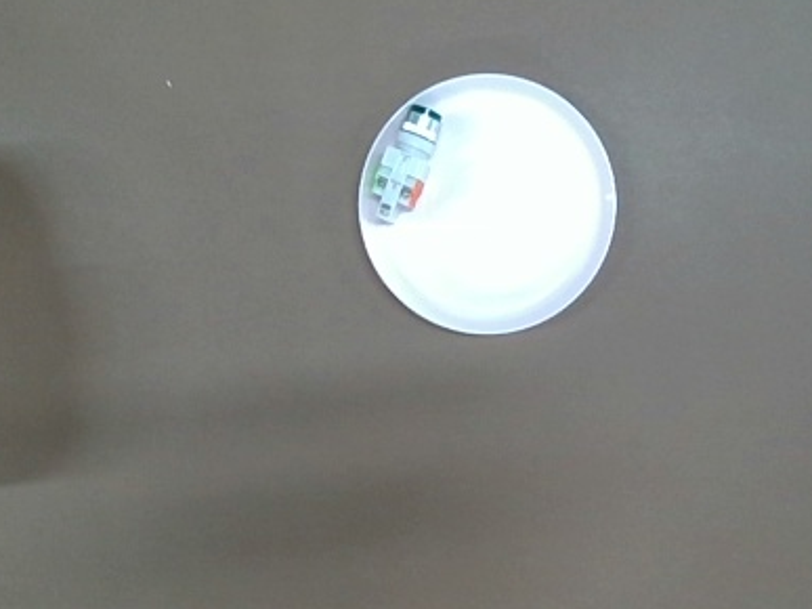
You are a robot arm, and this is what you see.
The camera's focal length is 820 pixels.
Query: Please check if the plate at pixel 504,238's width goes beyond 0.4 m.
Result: No.
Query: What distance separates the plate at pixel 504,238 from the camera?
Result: 0.598 m.
